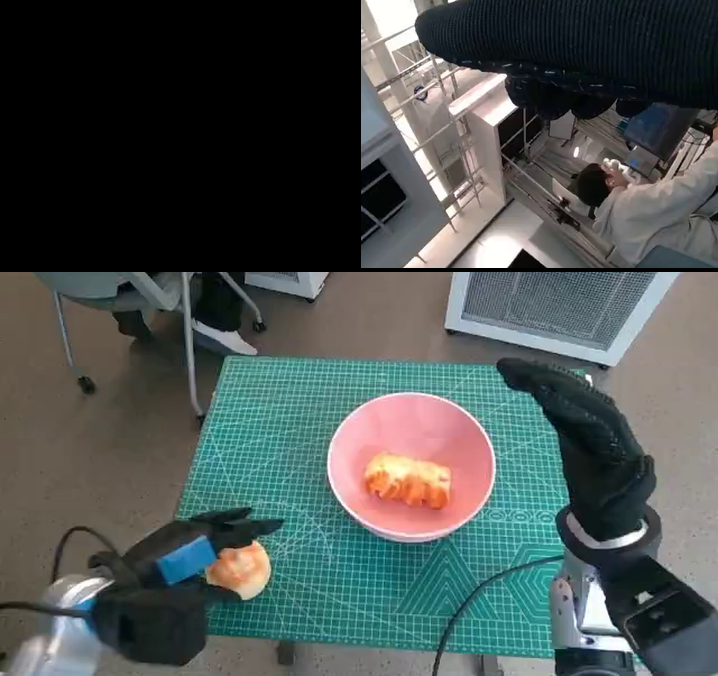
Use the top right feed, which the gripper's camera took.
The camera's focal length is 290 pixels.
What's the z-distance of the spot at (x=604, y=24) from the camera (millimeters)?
64 millimeters
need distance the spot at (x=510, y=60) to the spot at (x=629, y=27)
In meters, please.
0.031 meters
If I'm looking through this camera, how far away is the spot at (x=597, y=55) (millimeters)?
67 millimeters
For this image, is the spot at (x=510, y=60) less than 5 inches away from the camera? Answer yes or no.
yes
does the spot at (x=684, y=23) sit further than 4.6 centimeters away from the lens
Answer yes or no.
yes
